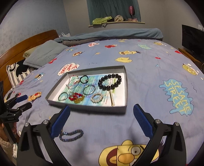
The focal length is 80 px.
the bedsheet located at column 146, row 71 camera distance ... 30 centimetres
pixel column 44, row 74 depth ... 52 centimetres
pixel column 111, row 145 depth ... 13 centimetres
depth reading for pixel column 66, row 29 ... 178 centimetres
pixel column 47, row 70 camera distance ... 55 centimetres
farther of pixel column 113, row 50 and pixel column 71, row 24 ... pixel column 71, row 24
range to pixel column 131, row 138 ... 13 centimetres
point-to-point distance the bedsheet located at column 146, row 71–pixel column 111, row 145 ... 31 centimetres
